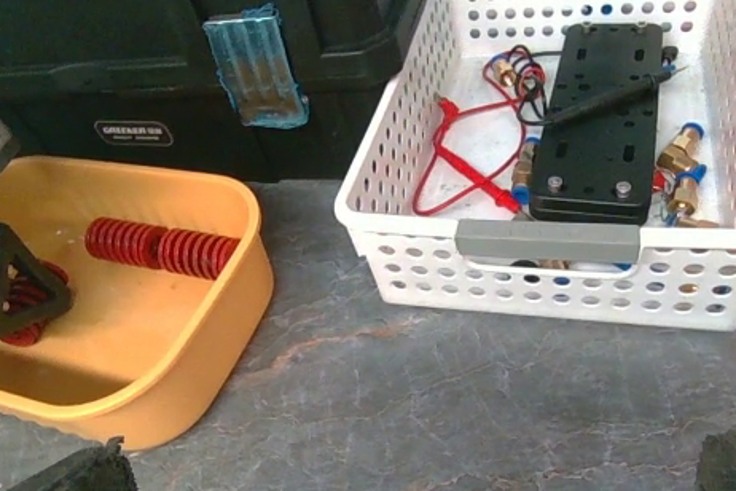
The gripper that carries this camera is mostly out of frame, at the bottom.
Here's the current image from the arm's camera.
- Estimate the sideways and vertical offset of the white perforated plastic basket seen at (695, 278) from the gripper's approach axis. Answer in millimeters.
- The sideways and vertical offset from the gripper's axis to the white perforated plastic basket seen at (695, 278) is 134 mm to the right and 62 mm down.
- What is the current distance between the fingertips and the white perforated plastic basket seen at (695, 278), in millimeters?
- Measured at the fingertips, my distance to the white perforated plastic basket seen at (695, 278) is 231 mm.
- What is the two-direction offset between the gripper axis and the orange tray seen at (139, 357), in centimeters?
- Aligning the claw with the orange tray seen at (139, 357) in the end effector's frame takes 15.7 cm to the left and 14.7 cm down.
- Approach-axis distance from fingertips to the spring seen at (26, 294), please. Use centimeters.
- Measured along the approach axis, the fingertips are short of the spring seen at (26, 294) by 25.2 cm.
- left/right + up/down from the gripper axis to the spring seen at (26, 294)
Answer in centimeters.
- Aligning the claw with the spring seen at (26, 294) in the tool frame takes 23.1 cm to the left and 11.7 cm down.
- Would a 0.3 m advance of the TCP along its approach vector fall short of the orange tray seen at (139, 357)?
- no
